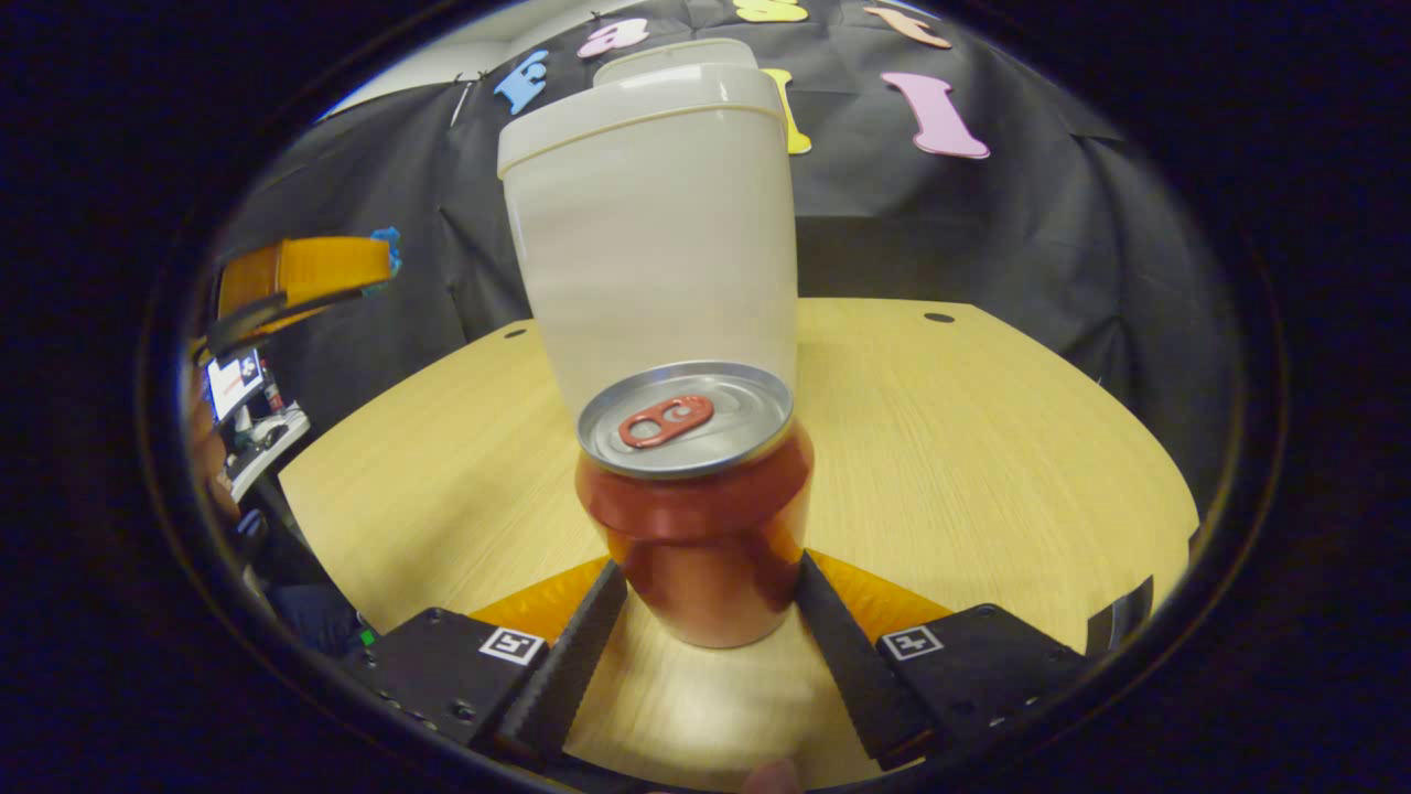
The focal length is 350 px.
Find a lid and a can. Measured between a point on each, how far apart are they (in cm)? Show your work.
Lid: at (692, 415), depth ≈ 8.9 cm
Can: at (692, 478), depth ≈ 7.7 cm
Gap in the image plane ≈ 1.6 cm
Depth gap = 8.9 − 7.7 = 1.2 cm
Distance = √(gap in the image plane² + depth gap²) = √(1.6² + 1.2²) = 2.0 cm
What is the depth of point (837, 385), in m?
0.32
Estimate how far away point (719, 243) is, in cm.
18.0
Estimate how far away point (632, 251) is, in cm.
18.7
